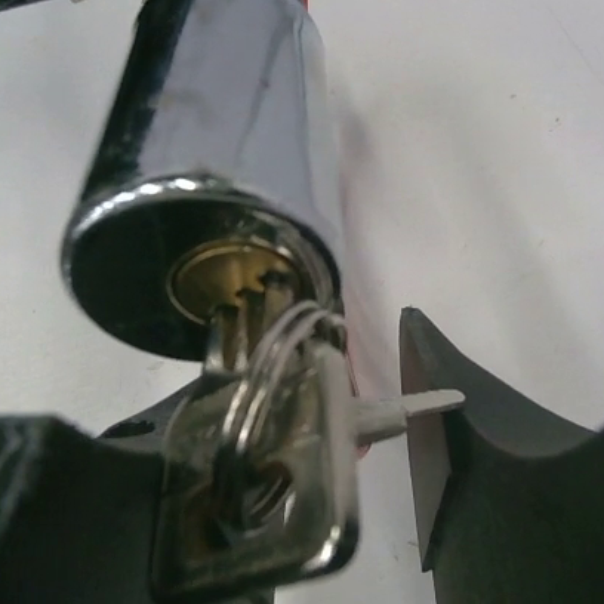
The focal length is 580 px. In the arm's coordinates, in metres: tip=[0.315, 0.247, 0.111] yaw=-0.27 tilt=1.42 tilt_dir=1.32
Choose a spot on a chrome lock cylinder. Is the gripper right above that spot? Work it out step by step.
Chrome lock cylinder: at (213, 160)
Spot straight below the gripper: (350, 320)
Error right in the image ~ -0.010 m
Error up in the image ~ -0.017 m, ignoring height (the point only appears above the landing spot because of the viewpoint)
Image right, in the arm's axes = (cos(yaw), sin(yaw)) = (cos(-0.27), sin(-0.27)) = (0.964, -0.267)
Image up, in the arm's axes = (-sin(yaw), cos(yaw)) = (0.267, 0.964)
Move = error right * image right + error up * image up = -0.010 * (0.964, -0.267) + (-0.017) * (0.267, 0.964) = (-0.014, -0.014) m
Target = tip + move = (0.315, 0.247) + (-0.014, -0.014) = (0.301, 0.233) m
Length of the move = sqrt((-0.014)**2 + (-0.014)**2) = 0.01980 m
Lined up (within 0.02 m)? 0.01980 < 0.02, so yes
